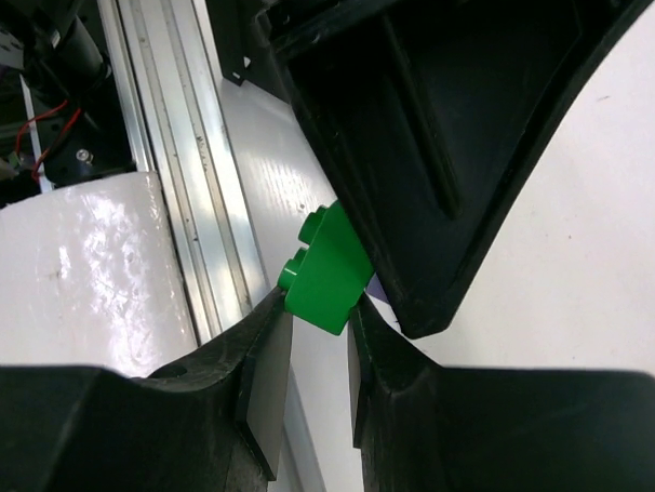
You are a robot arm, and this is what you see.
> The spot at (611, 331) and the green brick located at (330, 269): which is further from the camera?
the spot at (611, 331)
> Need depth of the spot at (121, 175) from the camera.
357 mm.
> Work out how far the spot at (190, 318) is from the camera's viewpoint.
It's about 349 mm away.
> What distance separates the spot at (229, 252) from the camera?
Estimated at 366 mm.
